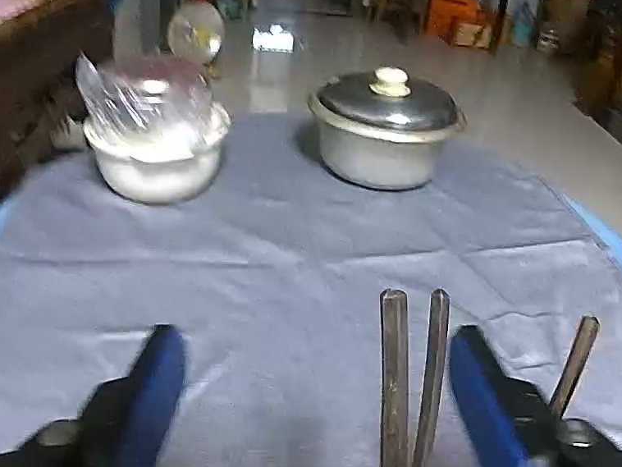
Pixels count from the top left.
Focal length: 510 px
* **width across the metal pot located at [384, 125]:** 202 millimetres
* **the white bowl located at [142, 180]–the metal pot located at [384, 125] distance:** 304 millimetres
